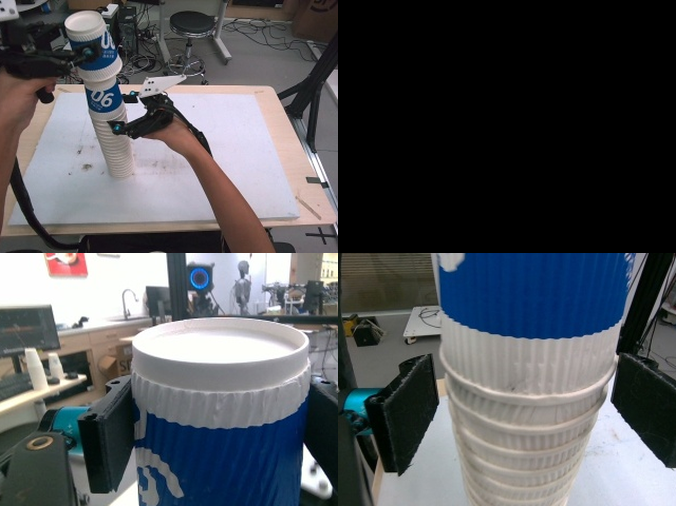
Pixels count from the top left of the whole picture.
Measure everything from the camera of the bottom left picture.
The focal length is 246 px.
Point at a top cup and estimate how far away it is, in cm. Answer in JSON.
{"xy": [221, 439], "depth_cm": 7.0}
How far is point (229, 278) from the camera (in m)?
4.207
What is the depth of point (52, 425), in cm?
8.2
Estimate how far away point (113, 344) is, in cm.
296.5
